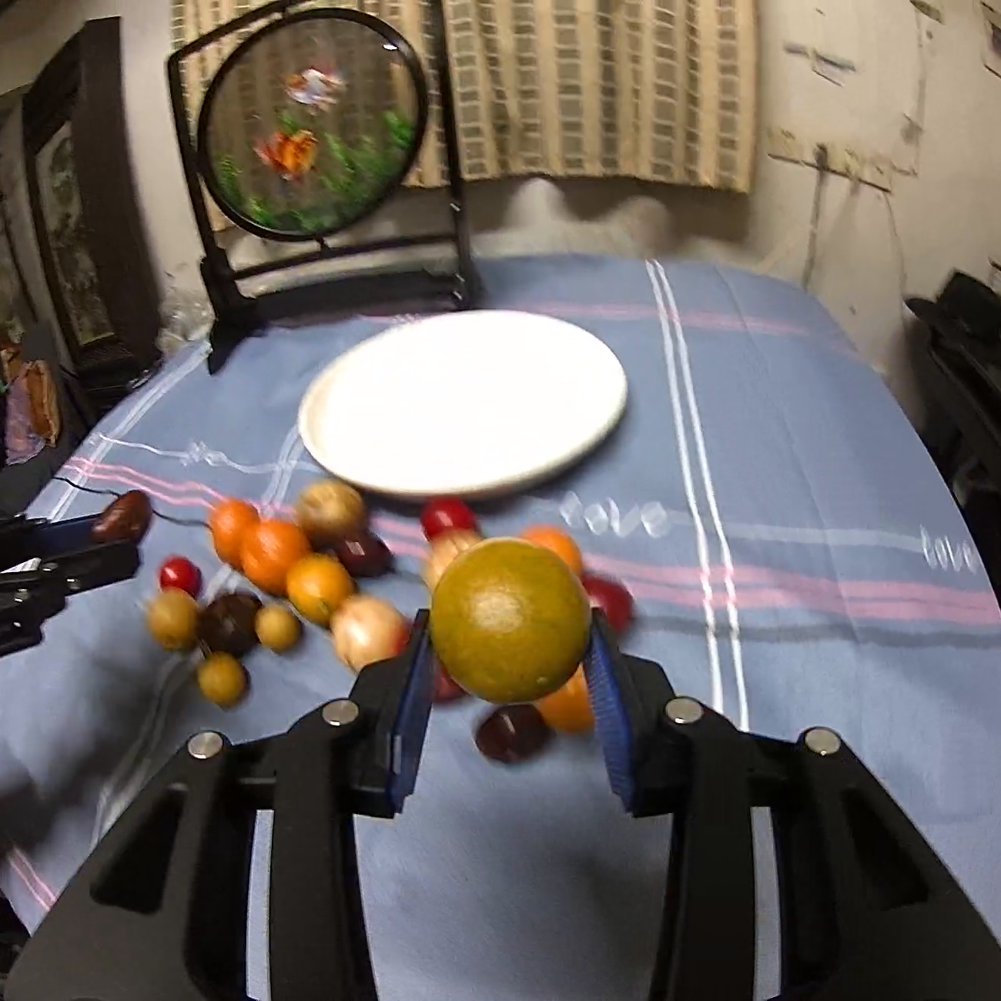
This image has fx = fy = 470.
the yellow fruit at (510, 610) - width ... 3.9 centimeters
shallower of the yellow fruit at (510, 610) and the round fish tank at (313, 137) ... The yellow fruit
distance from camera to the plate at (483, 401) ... 38.4 centimeters
